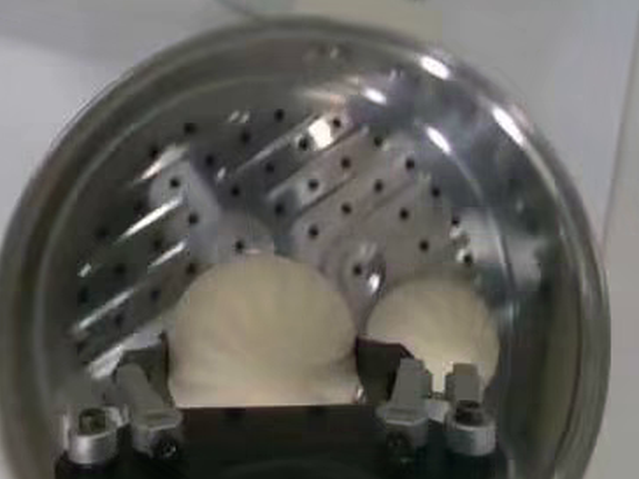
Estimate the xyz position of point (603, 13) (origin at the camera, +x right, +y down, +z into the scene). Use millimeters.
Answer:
(267, -216, 579)

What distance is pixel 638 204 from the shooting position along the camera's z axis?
56.4 centimetres

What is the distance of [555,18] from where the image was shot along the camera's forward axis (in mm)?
569

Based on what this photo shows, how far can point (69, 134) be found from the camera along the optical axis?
244mm

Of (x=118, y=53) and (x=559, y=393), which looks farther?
(x=118, y=53)

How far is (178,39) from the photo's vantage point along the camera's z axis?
19.00 inches

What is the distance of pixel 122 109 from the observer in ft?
0.871

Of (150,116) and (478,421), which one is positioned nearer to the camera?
(478,421)

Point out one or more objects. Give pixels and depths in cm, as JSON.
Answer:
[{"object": "held baozi", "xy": [264, 321], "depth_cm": 23.0}]

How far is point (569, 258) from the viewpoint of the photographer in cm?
31.5

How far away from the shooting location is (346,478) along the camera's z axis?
5.53 inches

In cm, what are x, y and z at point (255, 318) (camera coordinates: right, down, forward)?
(-2.6, 3.1, 23.0)

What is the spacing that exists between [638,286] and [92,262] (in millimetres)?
481

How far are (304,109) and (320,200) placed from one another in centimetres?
5.5

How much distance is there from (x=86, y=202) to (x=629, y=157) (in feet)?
1.610

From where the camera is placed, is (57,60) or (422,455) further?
(57,60)

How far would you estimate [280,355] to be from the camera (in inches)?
8.97

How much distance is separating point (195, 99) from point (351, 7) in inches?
3.93
